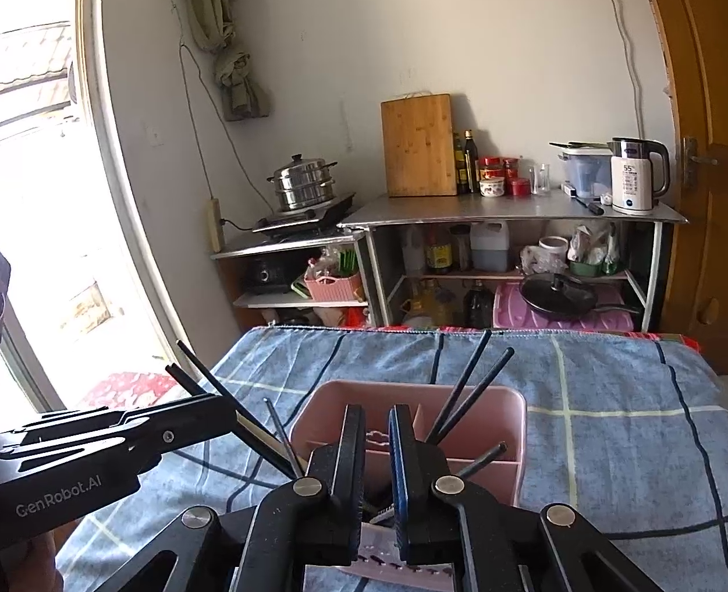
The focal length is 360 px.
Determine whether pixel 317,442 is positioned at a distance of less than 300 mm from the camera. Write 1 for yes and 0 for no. 1
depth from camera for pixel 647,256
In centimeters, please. 100.9 cm
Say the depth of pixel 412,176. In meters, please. 1.471 m
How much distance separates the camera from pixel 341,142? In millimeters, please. 1575 mm
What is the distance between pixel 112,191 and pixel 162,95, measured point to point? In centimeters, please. 46.0 cm
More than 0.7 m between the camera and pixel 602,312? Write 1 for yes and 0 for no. 1
